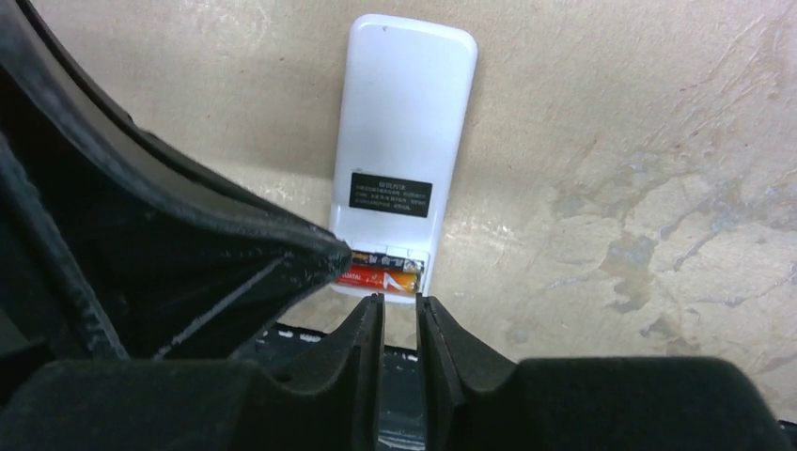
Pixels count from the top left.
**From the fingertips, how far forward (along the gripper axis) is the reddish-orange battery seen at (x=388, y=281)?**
roughly 1.7 in

